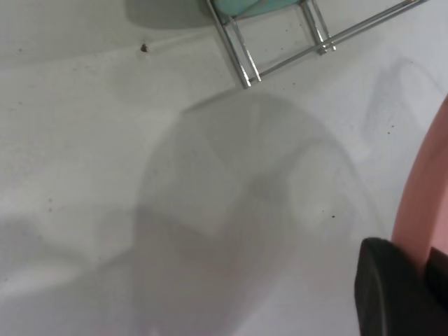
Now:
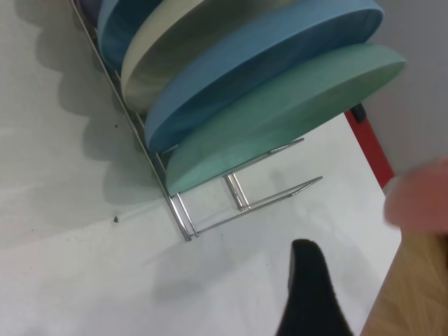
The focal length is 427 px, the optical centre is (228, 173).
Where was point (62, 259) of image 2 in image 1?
[70, 94]
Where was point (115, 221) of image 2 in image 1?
[143, 50]
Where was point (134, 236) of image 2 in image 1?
[171, 73]
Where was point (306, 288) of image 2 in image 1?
on the gripper
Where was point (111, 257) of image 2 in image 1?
[139, 97]
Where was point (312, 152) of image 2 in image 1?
out of view
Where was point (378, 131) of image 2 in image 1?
out of view
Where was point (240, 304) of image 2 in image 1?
[315, 172]
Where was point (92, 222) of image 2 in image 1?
[111, 49]
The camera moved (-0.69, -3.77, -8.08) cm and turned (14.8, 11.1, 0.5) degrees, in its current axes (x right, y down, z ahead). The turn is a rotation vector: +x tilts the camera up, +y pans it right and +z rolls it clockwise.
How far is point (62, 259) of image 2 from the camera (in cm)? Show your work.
In image 1: (70, 94)
Lens distortion: small
With the camera's turn undone = (70, 94) rotated by (-14.8, -11.1, -0.5) degrees = (-30, 205)
Shift in x = -30 - 62 = -92 px
Pixels from centre = -30 - 228 = -258 px
Depth = (focal length * move right - pixels from centre * move ahead) / shift = (427 * (-0.69) - (-258) * (-8.08)) / (-92) = (-294.63 - 2084.64) / (-92) = -2379.27 / (-92) = 25.9 cm
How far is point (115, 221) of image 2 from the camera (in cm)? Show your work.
In image 1: (143, 50)
Lens distortion: small
With the camera's turn undone = (143, 50) rotated by (-14.8, -11.1, -0.5) degrees = (57, 161)
Shift in y = 161 - 221 = -60 px
Pixels from centre = 161 - 173 = -12 px
Depth = (focal length * move down - pixels from centre * move ahead) / shift = (427 * (-3.77) - (-12) * (-8.08)) / (-60) = (-1609.79 - 96.96) / (-60) = -1706.75 / (-60) = 28.4 cm
